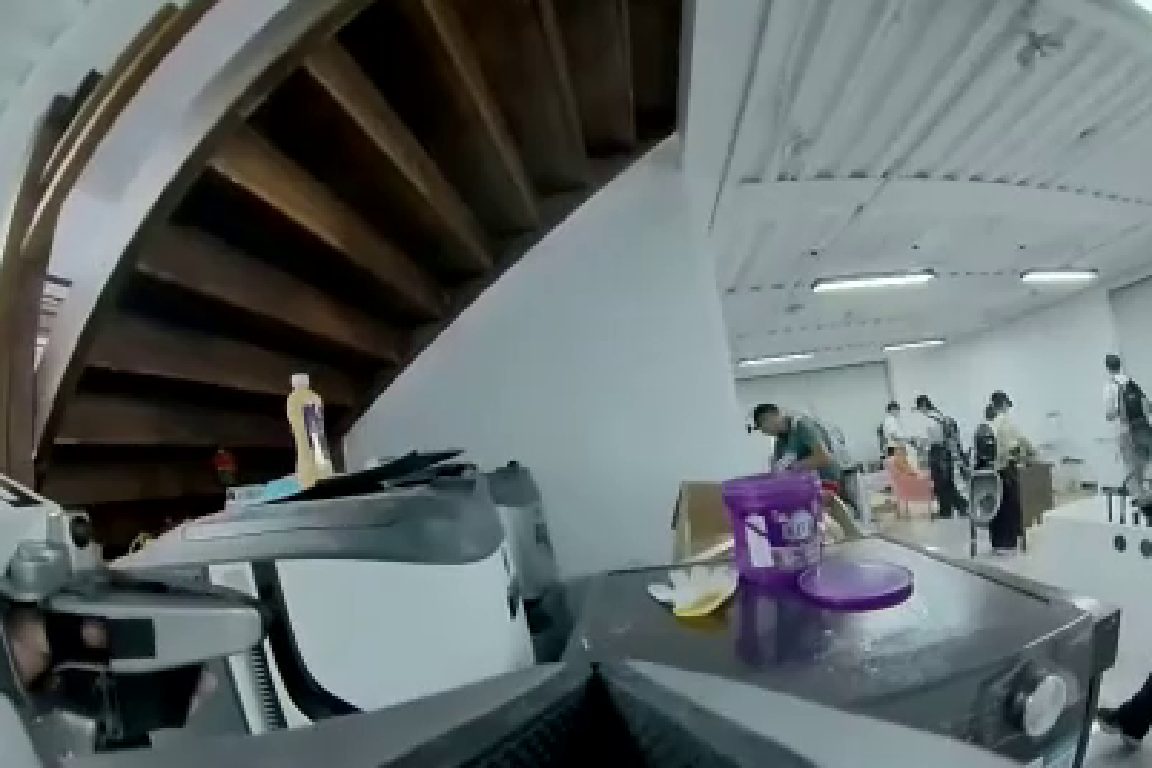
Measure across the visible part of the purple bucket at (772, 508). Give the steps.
Physical size ~ 13.5 cm
Edges: (735, 530), (821, 530)
Apparent size = 821 - 735 = 86 px
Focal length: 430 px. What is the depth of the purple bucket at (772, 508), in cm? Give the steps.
Depth = focal length * physical size / apparent size = 430 * 13.5 / 86 = 67.5 cm
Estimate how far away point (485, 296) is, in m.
1.754
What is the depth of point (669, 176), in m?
1.743
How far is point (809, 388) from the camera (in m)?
4.545
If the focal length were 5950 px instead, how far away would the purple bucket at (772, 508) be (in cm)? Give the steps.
Depth = focal length * physical size / apparent size = 5950 * 13.5 / 86 = 934.0 cm
